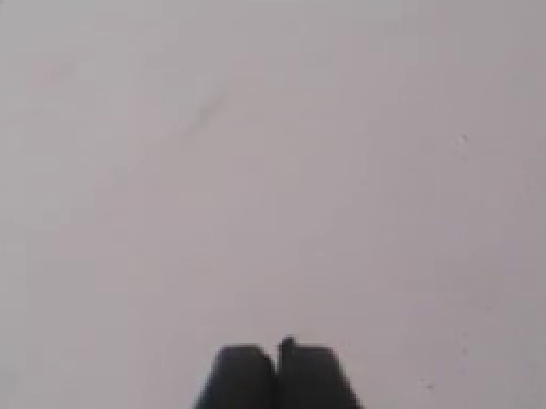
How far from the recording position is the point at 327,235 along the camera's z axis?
0.382 meters

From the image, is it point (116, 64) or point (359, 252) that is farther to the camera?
point (116, 64)

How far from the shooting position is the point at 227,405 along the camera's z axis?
10.1cm

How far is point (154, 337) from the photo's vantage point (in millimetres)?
345

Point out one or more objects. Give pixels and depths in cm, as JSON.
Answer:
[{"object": "bare white table", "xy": [222, 107], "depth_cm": 44.9}]

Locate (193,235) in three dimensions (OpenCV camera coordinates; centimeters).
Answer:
(-2.9, 1.1, 38.4)

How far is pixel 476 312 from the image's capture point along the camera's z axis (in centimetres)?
35.0

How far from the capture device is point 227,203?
1.305 feet

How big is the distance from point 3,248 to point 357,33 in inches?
8.04

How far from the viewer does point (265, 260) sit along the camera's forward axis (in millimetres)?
372

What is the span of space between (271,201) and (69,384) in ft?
0.358

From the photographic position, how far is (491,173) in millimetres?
408

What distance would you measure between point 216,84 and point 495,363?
19.2 cm

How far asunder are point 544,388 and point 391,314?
2.12 inches

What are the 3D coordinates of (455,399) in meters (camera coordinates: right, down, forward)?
(0.055, 0.059, 0.322)

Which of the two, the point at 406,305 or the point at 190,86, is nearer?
the point at 406,305

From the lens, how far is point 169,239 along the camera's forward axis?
1.254 ft
